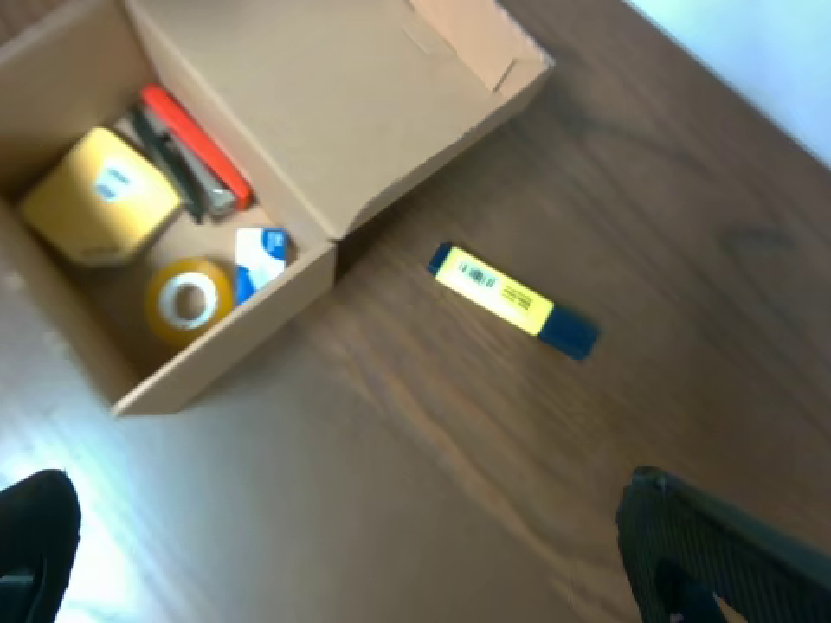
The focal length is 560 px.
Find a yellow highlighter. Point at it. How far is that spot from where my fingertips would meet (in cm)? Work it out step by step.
Where the fingertips would meet: pixel (339, 515), depth ≈ 9.5 cm
Yellow highlighter: pixel (463, 274), depth ≈ 36.3 cm
Forward = object depth - fingertip depth = 36.3 - 9.5 = 26.8 cm
Right of the fingertips ≈ 7.9 cm
Down from the fingertips ≈ -5.7 cm
Distance = √(forward² + right² + down²) = √(26.8² + 7.9² + (-5.7)²) = 28.5 cm
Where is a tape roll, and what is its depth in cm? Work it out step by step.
Pixel: (194, 276)
Opposite edges: (149, 325), (222, 272)
Apparent span = √((222 - 149)² + (325 - 272)²) = 90 px
Actual span ≈ 5.5 cm
Distance = focal length × actual span / apparent span = 560 × 5.5 / 90 = 34.2 cm
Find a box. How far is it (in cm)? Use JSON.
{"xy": [343, 92], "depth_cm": 29.9}
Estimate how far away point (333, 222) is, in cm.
27.9
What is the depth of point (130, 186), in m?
0.368
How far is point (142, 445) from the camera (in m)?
0.354
